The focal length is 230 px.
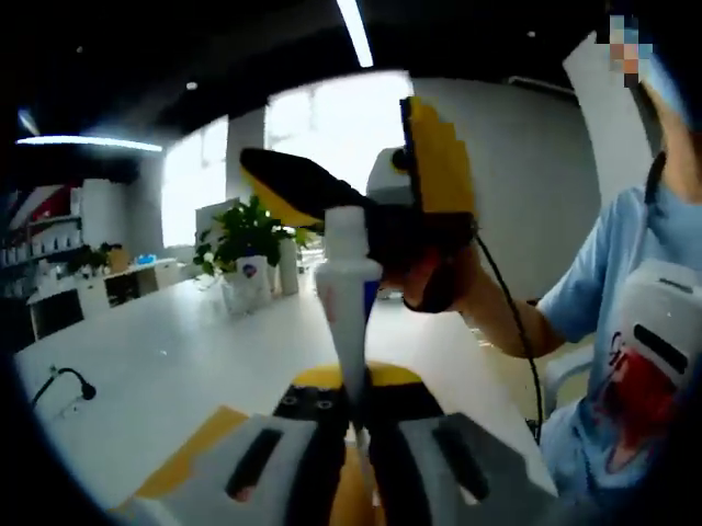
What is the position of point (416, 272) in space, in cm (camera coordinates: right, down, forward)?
(3.7, 0.7, 14.3)

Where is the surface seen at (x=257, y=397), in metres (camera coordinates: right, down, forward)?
(-0.130, 0.175, 0.237)

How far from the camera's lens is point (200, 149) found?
2.512 meters

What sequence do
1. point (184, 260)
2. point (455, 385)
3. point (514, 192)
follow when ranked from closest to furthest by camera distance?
point (455, 385)
point (514, 192)
point (184, 260)

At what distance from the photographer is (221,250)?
65.5 cm

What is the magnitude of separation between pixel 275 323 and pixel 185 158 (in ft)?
12.271

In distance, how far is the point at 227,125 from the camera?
236.0cm

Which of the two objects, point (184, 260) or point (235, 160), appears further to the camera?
point (184, 260)

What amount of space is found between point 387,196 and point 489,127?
100.74 inches

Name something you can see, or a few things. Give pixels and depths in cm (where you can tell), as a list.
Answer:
- white table (165,351)
- toothpaste tube (349,296): 7.5 cm

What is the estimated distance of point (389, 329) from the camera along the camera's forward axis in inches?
16.96

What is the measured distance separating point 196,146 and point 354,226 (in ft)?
12.644

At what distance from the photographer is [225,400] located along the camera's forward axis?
0.220 m

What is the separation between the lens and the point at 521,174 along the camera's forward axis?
1.852 m

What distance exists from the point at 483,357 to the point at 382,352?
16.2 centimetres

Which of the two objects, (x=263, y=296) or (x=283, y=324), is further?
(x=263, y=296)

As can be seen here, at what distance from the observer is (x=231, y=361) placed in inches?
12.48

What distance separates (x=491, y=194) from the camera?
1979 millimetres
